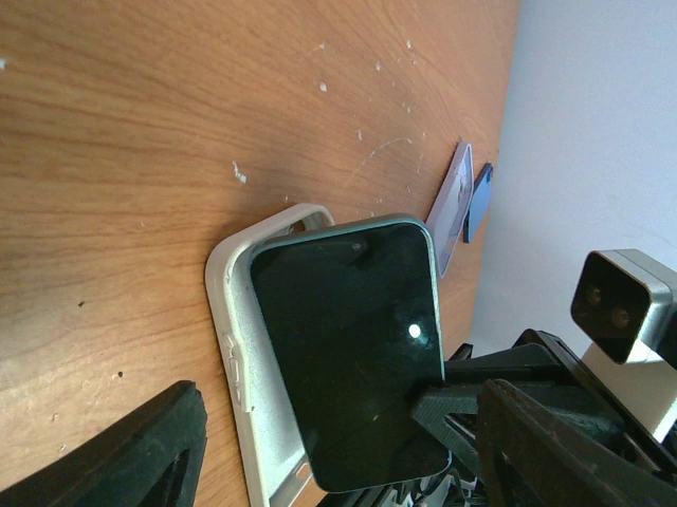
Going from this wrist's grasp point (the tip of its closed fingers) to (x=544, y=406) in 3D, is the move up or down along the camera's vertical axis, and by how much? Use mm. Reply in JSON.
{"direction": "down", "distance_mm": 30}

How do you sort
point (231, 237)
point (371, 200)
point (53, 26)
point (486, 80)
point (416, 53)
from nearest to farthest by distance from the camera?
1. point (53, 26)
2. point (231, 237)
3. point (371, 200)
4. point (416, 53)
5. point (486, 80)

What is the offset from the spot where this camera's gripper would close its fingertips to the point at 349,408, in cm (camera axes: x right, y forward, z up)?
(0.5, 9.0, -3.4)

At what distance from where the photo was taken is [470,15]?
42.4 centimetres

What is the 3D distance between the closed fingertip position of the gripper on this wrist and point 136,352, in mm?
75

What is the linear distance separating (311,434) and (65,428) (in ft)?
0.349

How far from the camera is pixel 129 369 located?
130 mm

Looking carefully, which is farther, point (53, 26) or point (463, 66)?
point (463, 66)

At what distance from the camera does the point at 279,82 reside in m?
0.174

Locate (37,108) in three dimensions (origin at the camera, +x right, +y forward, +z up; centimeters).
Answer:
(-7.0, 9.7, 3.5)

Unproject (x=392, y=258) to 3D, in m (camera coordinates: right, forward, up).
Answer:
(0.022, 0.158, -0.001)

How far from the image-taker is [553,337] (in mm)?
233

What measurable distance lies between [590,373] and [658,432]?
0.112ft

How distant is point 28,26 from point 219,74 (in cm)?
6.0

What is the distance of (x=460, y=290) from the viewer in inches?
24.09

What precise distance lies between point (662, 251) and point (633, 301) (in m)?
0.619

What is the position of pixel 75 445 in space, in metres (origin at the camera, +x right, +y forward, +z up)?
(-0.075, 0.118, -0.055)

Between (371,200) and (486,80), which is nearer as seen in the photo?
(371,200)

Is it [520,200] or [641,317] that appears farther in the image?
[520,200]

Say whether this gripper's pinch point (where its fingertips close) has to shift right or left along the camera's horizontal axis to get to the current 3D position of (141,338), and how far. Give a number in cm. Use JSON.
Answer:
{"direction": "left", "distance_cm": 6.4}

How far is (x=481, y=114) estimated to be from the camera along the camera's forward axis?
21.67 inches

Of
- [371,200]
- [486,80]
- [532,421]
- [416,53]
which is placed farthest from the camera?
[486,80]

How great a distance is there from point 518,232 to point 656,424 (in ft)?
2.005

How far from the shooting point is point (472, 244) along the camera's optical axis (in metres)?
0.642

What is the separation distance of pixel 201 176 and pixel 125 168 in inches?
1.15

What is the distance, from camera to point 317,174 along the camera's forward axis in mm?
212

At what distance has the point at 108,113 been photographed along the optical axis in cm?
11.2
